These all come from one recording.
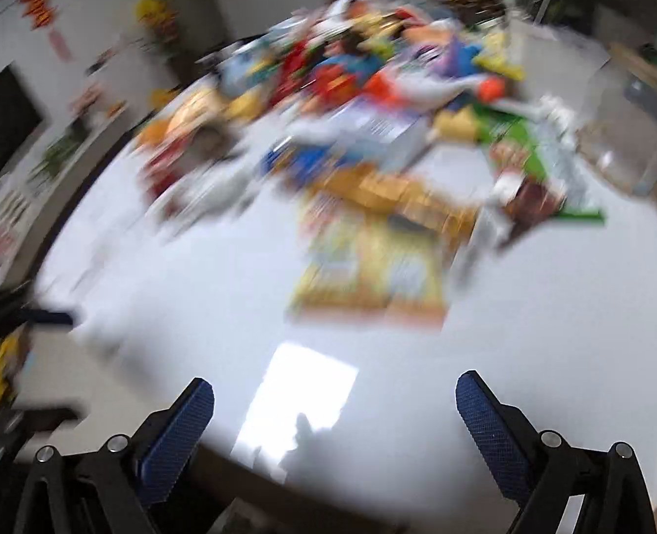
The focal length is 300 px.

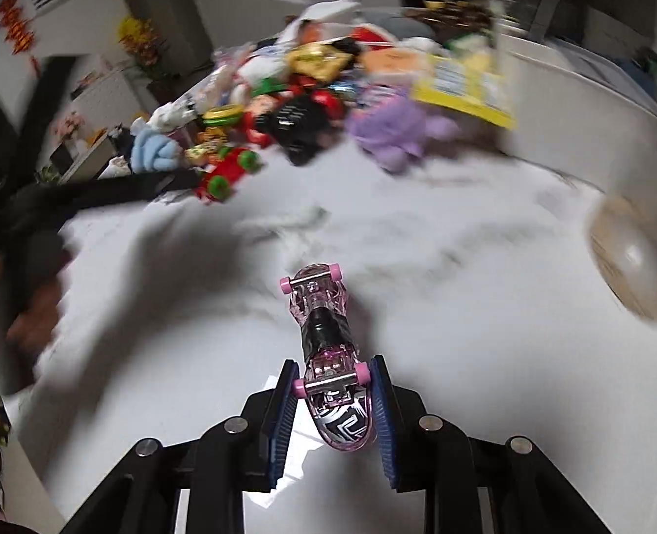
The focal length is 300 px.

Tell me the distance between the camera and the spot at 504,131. 21.6 centimetres
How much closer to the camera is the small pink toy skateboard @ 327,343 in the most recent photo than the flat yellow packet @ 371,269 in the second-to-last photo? 6.9 centimetres
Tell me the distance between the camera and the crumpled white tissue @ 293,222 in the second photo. 22.8 centimetres
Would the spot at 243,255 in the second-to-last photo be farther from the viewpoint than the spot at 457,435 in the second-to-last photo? Yep
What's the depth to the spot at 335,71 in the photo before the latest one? 27.3 centimetres
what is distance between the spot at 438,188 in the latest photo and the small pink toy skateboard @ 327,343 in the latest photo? 16.4 centimetres
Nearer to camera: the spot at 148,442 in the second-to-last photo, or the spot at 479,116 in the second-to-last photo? The spot at 148,442 in the second-to-last photo
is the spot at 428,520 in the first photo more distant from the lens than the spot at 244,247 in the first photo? Nope
